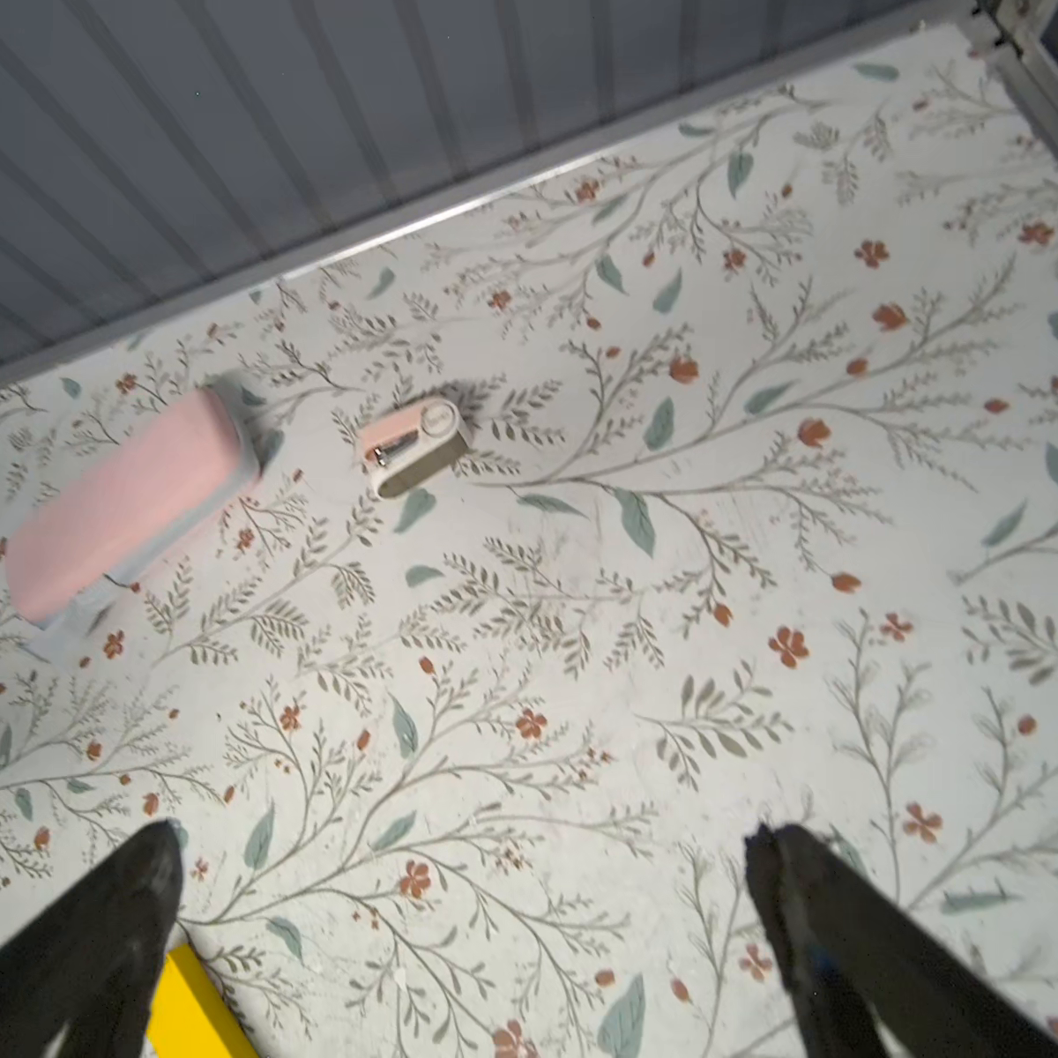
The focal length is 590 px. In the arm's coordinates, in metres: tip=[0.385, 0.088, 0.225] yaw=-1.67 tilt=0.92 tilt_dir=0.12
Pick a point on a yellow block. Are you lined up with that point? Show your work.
Yellow block: pixel (201, 1023)
Going straight down, the gripper lands at: (604, 827)
Offset right in the image ≈ -0.193 m
Offset up in the image ≈ -0.081 m
Image right, in the arm's axes = (cos(yaw), sin(yaw)) = (cos(-1.67), sin(-1.67)) = (-0.099, -0.995)
Image up, in the arm's axes = (-sin(yaw), cos(yaw)) = (0.995, -0.099)
Move = offset right · image right + offset up · image up = -0.193 · (-0.099, -0.995) + (-0.081) · (0.995, -0.099) = (-0.061, 0.200) m
Target = tip + move = (0.385, 0.088) + (-0.061, 0.200) = (0.324, 0.288) m
Length of the move = √((-0.061)² + 0.200²) = 0.209 m
Lined up (within 0.02 m)? 0.209 ≥ 0.02, so no
